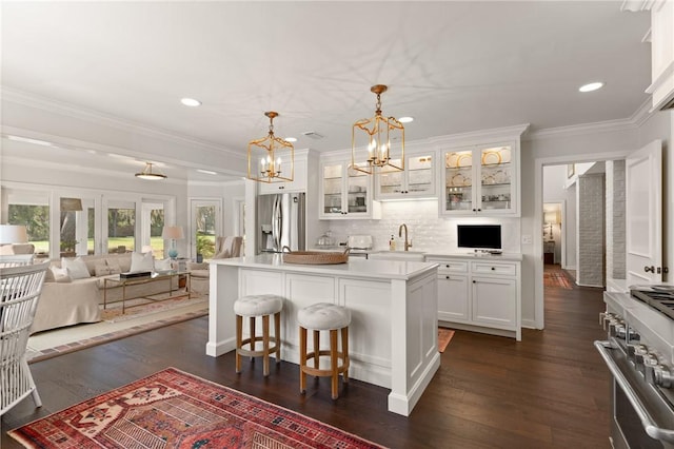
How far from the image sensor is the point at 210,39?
218cm

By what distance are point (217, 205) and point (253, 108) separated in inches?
256

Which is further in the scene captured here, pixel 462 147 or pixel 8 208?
pixel 8 208

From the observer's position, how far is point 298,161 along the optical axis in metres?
5.35

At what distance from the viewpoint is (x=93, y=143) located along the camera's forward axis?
3.57 m

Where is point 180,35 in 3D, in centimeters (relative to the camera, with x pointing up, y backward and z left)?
(121, -213, 100)

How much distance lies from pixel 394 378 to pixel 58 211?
24.8 ft

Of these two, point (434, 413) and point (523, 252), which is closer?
point (434, 413)

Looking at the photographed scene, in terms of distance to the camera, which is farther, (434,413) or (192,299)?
(192,299)

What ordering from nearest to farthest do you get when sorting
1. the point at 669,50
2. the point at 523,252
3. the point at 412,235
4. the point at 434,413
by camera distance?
1. the point at 669,50
2. the point at 434,413
3. the point at 523,252
4. the point at 412,235

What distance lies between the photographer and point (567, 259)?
963 centimetres

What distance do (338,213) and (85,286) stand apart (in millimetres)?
3587

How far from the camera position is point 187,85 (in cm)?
291

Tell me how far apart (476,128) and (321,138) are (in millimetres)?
1982

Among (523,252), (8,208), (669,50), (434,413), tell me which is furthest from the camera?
(8,208)

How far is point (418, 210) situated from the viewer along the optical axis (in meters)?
5.07

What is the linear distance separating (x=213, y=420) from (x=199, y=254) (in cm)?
774

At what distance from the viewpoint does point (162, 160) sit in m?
4.25

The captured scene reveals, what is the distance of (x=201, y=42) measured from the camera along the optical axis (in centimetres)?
222

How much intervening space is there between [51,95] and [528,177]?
5.29m

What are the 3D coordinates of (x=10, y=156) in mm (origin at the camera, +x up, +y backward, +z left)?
(1176, -5793, 5663)

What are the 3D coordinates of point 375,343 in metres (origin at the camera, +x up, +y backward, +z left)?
(-0.98, -2.75, -0.32)

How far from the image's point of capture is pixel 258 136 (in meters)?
4.51
